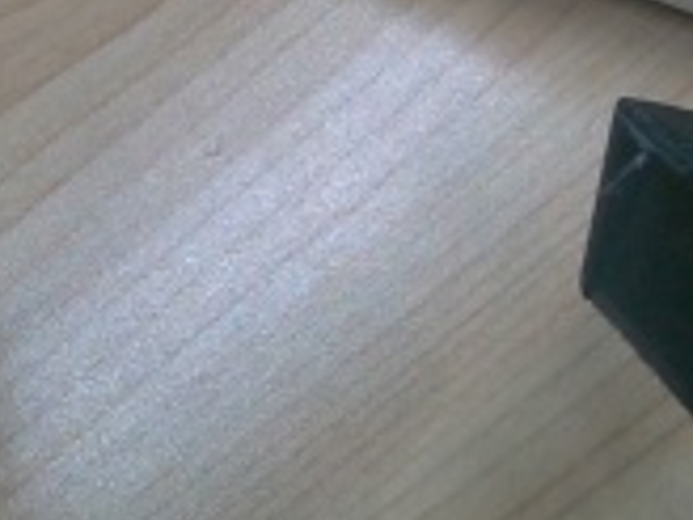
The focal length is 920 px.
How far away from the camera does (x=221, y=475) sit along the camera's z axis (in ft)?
0.386

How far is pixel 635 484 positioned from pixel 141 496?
0.061 metres

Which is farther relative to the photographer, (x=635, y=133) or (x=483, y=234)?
(x=483, y=234)

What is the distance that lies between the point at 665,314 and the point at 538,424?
33mm

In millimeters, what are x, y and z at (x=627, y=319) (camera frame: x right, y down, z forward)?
(28, 6, 104)

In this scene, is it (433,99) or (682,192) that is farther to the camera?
(433,99)

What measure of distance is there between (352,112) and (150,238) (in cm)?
3.6

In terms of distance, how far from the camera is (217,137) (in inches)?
5.28

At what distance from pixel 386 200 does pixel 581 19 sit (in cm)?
4.6

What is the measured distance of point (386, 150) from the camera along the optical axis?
0.137 metres

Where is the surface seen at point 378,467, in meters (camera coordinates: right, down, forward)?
(0.003, 0.026, 0.121)

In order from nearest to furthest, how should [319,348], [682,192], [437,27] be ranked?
1. [682,192]
2. [319,348]
3. [437,27]

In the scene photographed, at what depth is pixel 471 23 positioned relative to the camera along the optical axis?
14.8 cm

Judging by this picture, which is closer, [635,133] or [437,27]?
[635,133]

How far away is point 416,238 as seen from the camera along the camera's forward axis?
13.3cm

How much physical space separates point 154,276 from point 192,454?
0.024 metres

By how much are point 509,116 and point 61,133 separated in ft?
0.219

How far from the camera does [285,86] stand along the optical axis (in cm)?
13.9

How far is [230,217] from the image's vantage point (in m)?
0.130

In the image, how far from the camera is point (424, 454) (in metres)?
0.122

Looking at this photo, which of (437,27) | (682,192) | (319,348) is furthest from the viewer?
(437,27)

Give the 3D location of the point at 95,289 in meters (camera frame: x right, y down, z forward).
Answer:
(-0.035, 0.004, 0.123)

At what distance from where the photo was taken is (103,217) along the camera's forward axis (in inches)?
5.01
